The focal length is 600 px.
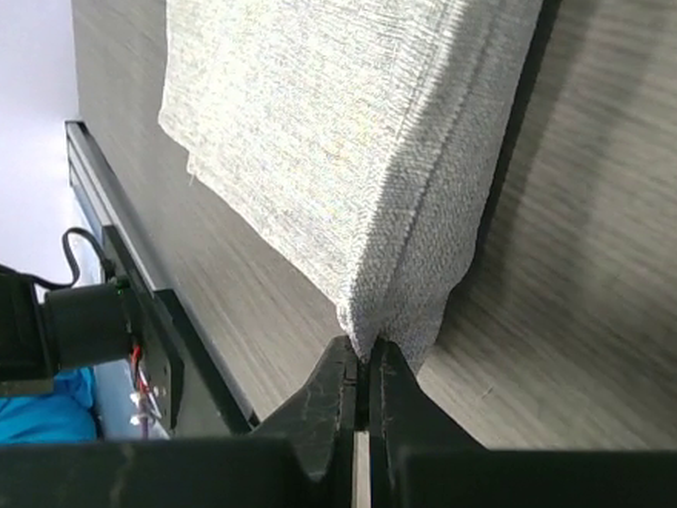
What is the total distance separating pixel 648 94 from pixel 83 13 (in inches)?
20.98

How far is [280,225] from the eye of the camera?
0.22 m

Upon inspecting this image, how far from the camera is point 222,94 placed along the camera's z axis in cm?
25.7

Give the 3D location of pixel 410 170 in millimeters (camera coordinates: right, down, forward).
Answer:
(16, -19, 135)

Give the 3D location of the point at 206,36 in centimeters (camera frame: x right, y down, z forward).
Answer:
(-5.6, -9.3, 26.6)

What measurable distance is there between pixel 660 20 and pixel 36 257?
0.79m

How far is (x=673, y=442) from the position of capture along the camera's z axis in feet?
0.35

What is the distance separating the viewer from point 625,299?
11.3cm

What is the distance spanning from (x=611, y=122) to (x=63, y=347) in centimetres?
42.9

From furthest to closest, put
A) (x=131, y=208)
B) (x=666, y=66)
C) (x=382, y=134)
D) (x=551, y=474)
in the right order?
(x=131, y=208) > (x=382, y=134) > (x=666, y=66) > (x=551, y=474)

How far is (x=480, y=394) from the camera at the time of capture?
0.15 metres

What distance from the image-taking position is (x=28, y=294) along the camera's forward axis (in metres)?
0.45

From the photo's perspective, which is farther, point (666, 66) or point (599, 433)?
point (599, 433)

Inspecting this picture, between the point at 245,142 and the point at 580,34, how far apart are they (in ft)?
0.49

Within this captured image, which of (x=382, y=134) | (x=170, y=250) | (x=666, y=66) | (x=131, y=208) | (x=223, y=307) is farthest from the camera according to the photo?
(x=131, y=208)

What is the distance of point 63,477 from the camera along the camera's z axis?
0.03m

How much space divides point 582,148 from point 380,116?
5.9cm

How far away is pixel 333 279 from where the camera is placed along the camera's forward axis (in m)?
0.19

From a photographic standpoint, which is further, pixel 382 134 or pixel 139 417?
pixel 139 417

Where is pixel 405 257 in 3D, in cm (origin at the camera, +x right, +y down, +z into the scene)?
(1.6, 0.1, 14.0)

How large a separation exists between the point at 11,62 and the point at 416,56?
62.7cm

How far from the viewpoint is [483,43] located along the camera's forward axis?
12.5cm

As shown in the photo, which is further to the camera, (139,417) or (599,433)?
(139,417)
